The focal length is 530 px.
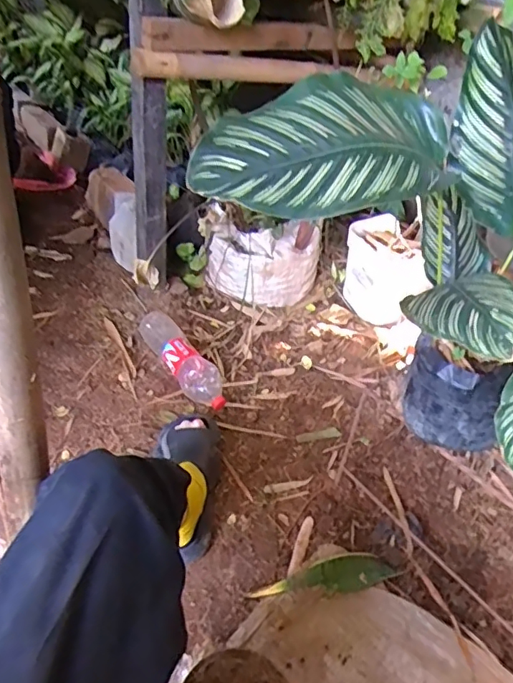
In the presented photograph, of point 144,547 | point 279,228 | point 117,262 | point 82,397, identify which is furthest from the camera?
point 117,262

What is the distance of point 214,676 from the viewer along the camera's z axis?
666 millimetres

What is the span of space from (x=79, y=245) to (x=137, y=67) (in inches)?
29.85

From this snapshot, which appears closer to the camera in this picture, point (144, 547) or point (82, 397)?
point (144, 547)

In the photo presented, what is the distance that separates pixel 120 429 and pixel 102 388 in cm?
13.6

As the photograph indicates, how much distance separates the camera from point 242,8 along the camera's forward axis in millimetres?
1022

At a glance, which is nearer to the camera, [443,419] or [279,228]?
[443,419]

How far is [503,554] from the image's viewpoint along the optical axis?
38.64 inches

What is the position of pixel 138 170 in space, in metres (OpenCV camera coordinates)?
(-0.275, -0.398, 1.244)

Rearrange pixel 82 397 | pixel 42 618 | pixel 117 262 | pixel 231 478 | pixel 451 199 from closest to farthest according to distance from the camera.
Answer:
pixel 42 618 < pixel 451 199 < pixel 231 478 < pixel 82 397 < pixel 117 262

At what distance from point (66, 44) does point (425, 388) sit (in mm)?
1830

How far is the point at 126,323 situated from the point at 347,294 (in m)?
0.629

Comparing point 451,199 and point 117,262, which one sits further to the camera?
point 117,262

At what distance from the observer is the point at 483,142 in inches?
23.65

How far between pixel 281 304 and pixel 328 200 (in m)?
1.020

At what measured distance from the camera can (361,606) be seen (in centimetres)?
86.4

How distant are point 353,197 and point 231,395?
800 mm

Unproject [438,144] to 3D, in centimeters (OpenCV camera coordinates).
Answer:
(19.9, -21.5, 58.2)

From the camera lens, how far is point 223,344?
4.551 feet

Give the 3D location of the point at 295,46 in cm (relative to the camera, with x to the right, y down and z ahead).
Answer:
(9.3, -70.3, 127.3)

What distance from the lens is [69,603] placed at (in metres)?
0.410

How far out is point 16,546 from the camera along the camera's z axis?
45.1 cm

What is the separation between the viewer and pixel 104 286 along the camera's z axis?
1.499 m
